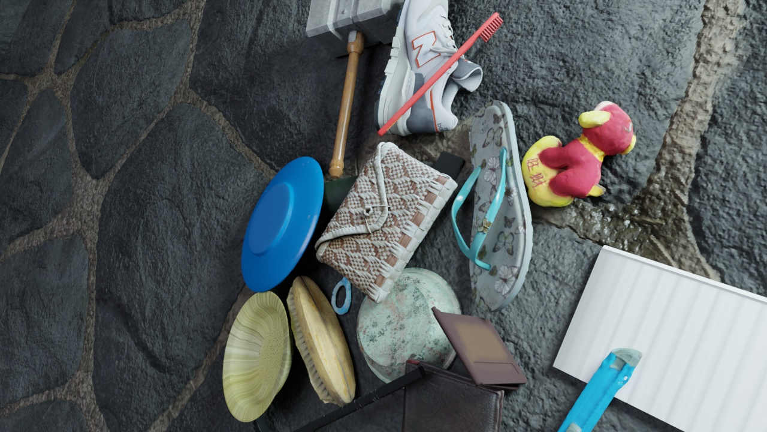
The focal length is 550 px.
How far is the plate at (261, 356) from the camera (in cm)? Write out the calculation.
Edge pixels: (257, 292), (257, 419)
Real size across the view ≈ 18.5 cm
Apparent size = 419 − 292 = 127 px
Distance from the camera = focal length × real size ÷ apparent size = 550 × 18.5 ÷ 127 = 80.1 cm
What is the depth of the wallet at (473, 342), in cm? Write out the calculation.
Edge pixels: (432, 307), (526, 382)
Real size across the view ≈ 12.8 cm
Apparent size = √((526 − 432)² + (382 − 307)²) = 120 px
Distance from the camera = focal length × real size ÷ apparent size = 550 × 12.8 ÷ 120 = 58.7 cm
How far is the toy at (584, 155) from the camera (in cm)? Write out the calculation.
Edge pixels: (527, 194), (633, 128)
Real size across the view ≈ 14.0 cm
Apparent size = √((633 − 527)² + (194 − 128)²) = 125 px
Distance from the camera = focal length × real size ÷ apparent size = 550 × 14.0 ÷ 125 = 61.6 cm
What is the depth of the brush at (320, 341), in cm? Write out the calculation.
Edge pixels: (297, 277), (344, 405)
Real size across the view ≈ 18.7 cm
Apparent size = √((344 − 297)² + (405 − 277)²) = 136 px
Distance from the camera = focal length × real size ÷ apparent size = 550 × 18.7 ÷ 136 = 75.6 cm
